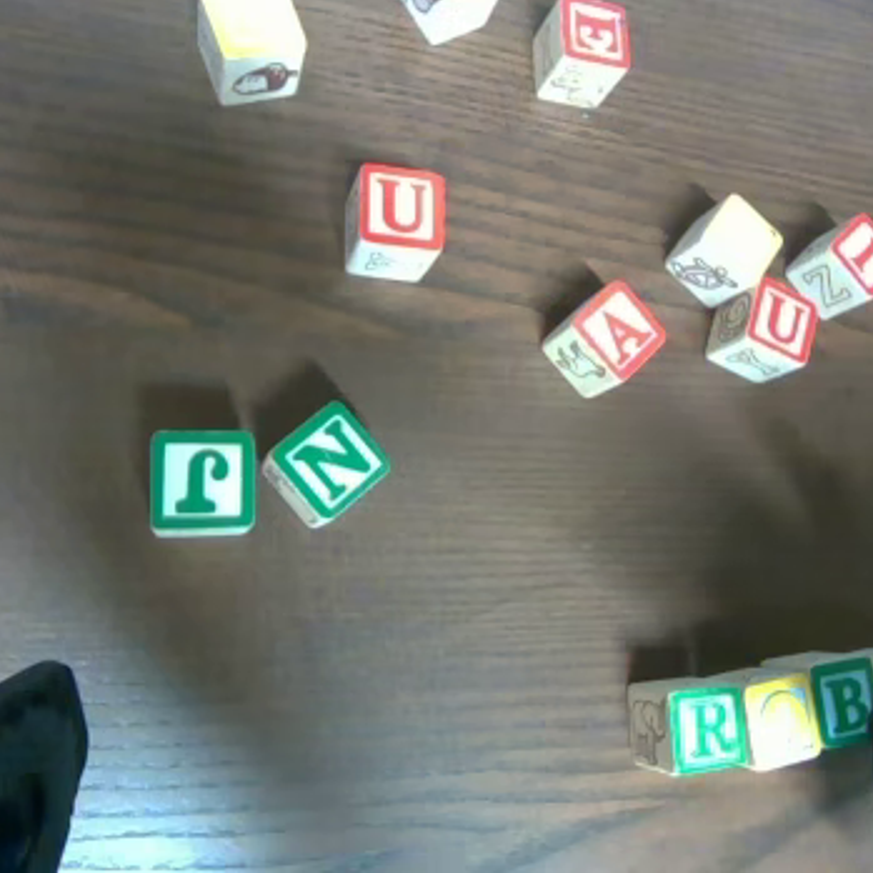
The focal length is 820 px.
If a robot mixed up left and right and fetched what it thought was the left one of the yellow block @ column 256, row 31 and the red-lettered cube @ column 396, row 213 in this image, which would it bring, the yellow block @ column 256, row 31 or the red-lettered cube @ column 396, row 213?
A: the red-lettered cube
B: the yellow block
A: the red-lettered cube
Split the photo with one vertical cut so the green block @ column 201, row 461 and the red-lettered cube @ column 396, row 213 land in different parts: is the green block @ column 201, row 461 in the right or left part?
A: right
B: left
B: left
Rotating the picture 90 degrees counterclockwise, which would sit farther left, the green block @ column 201, row 461 or the red-lettered cube @ column 396, row 213?
A: the green block
B: the red-lettered cube
B: the red-lettered cube
Which way, left or right, should the robot turn its wrist to bring the yellow block @ column 256, row 31 to the middle of the picture?
A: right
B: left
B: left
